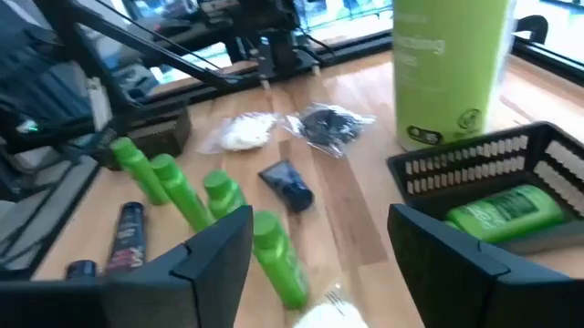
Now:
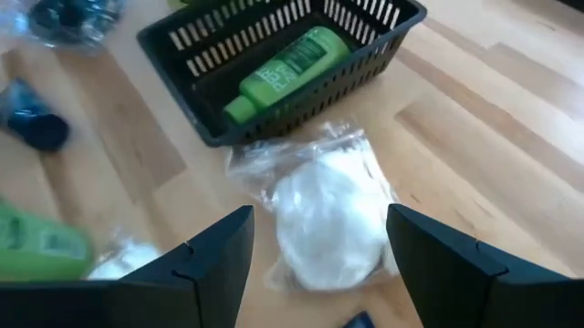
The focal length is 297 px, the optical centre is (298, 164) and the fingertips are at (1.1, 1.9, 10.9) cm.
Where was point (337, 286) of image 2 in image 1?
out of view
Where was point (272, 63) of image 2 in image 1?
[483, 204]
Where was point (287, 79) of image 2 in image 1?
[496, 222]
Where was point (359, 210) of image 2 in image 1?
out of view
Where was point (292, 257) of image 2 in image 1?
out of view
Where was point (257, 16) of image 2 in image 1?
[472, 163]
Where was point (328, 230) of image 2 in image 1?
out of view
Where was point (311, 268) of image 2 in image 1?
out of view
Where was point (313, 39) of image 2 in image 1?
[524, 195]
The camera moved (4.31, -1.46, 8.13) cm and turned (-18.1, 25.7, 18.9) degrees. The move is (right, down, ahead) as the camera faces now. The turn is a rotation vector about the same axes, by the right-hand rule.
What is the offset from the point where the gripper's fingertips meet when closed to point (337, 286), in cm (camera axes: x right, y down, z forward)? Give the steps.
Match in image 1: out of view, so can't triangulate
Depth ≈ 15.2 cm
Right of the camera = (x - centre x) * depth / focal length = (337 - 298) * 15.2 / 297 = 2.0 cm
Down from the camera = (y - centre y) * depth / focal length = (286 - 164) * 15.2 / 297 = 6.2 cm
From the fingertips = (right, down, depth) - fingertips = (2.0, 6.2, 15.2) - (1.1, 1.9, 10.9) = (0.9, 4.3, 4.3) cm
Between the fingers? no
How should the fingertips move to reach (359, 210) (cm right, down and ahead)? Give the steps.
Match in image 1: out of view, so can't triangulate
Depth ≈ 15.8 cm
Right of the camera = (x - centre x) * depth / focal length = (359 - 298) * 15.8 / 297 = 3.2 cm
Down from the camera = (y - centre y) * depth / focal length = (210 - 164) * 15.8 / 297 = 2.4 cm
From the fingertips = (right, down, depth) - fingertips = (3.2, 2.4, 15.8) - (1.1, 1.9, 10.9) = (2.1, 0.5, 4.9) cm
Between the fingers? no
